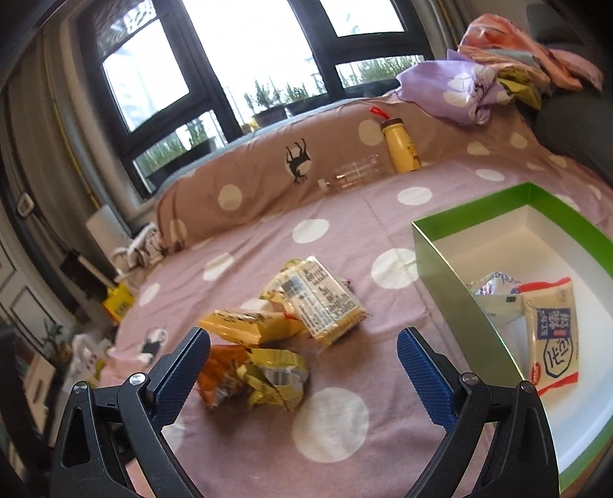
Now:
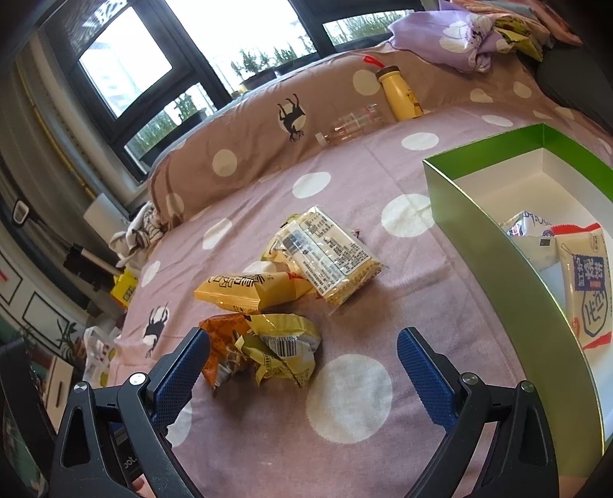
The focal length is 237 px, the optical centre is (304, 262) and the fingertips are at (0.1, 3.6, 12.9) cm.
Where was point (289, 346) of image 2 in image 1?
[283, 377]
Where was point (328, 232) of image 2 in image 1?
[322, 281]
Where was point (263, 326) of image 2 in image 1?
[261, 358]
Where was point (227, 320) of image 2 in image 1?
[228, 350]
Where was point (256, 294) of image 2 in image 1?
[257, 330]
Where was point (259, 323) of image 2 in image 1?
[258, 356]
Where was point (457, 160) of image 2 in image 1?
[443, 222]
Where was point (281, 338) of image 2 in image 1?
[277, 369]
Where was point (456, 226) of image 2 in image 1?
[436, 281]
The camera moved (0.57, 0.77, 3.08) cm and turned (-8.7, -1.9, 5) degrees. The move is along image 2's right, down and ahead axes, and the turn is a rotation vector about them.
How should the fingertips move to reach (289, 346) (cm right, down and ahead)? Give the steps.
In image 1: (283, 377)
Lens distortion: too large to triangulate
Depth by eye: about 15.3 cm
Right of the camera: about -1.0 cm
Down from the camera: about 5.7 cm
Offset = (right, down, depth) - fingertips = (-1.0, 5.7, 15.3) - (0.1, 3.6, 12.9) = (-1.1, 2.1, 2.4) cm
Would the fingertips close on that exact spot? no
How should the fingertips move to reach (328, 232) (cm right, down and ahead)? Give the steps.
In image 1: (322, 281)
Lens distortion: small
Without the rotation = (322, 281) rotated by (8.7, 1.9, -5) degrees = (330, 243)
Shift in y = 243 - 232 = 11 px
Pixels from centre = 243 - 262 = -19 px
Depth = (focal length * move down - pixels from centre * move ahead) / shift = (237 * 0.77 - (-19) * 3.08) / 11 = (182.49 - (-58.52)) / 11 = 241.01 / 11 = 21.9 cm
Right of the camera = (x - centre x) * depth / focal length = (328 - 304) * 21.9 / 237 = 2.2 cm
Down from the camera = (y - centre y) * depth / focal length = (232 - 262) * 21.9 / 237 = -2.8 cm
Offset = (right, down, depth) - fingertips = (2.2, -2.8, 21.9) - (0.1, 3.6, 12.9) = (2.1, -6.4, 9.0) cm
Would the fingertips close on that exact spot? no
